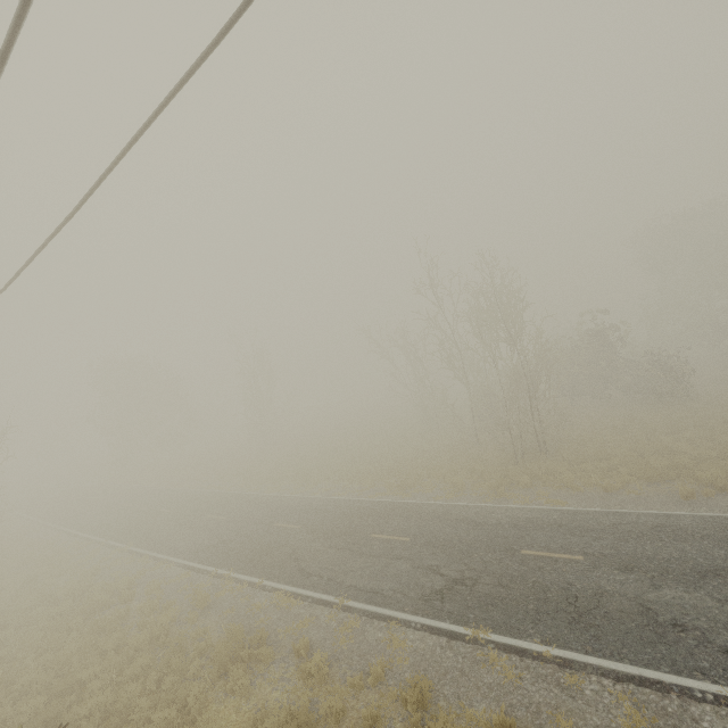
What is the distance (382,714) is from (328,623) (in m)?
3.42

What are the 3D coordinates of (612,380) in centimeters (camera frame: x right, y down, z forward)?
(1915, 127, 2805)

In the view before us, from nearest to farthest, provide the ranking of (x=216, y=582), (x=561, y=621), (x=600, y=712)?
(x=600, y=712)
(x=561, y=621)
(x=216, y=582)

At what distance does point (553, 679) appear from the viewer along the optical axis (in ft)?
25.2

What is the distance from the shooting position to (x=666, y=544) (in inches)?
428

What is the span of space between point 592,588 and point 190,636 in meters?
11.8

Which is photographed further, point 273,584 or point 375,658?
point 273,584

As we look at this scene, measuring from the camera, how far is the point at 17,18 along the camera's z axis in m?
3.46

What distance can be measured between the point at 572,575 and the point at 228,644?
9836 mm

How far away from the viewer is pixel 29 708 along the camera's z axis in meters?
9.61

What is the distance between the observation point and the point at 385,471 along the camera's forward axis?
23922mm

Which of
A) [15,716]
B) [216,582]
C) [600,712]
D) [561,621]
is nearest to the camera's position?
[600,712]

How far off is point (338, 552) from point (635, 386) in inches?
1076

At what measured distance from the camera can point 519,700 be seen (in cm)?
742

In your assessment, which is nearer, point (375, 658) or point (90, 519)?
point (375, 658)

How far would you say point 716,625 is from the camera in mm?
7934

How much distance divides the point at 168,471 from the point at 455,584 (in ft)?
112

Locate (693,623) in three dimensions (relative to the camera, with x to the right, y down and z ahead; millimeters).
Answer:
(7301, 5763, 8070)

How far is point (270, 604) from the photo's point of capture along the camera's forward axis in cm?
1225

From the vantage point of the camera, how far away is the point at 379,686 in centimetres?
837

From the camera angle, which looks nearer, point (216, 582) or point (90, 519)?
point (216, 582)

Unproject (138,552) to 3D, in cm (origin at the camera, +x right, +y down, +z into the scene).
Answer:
(-1155, 963, 1862)
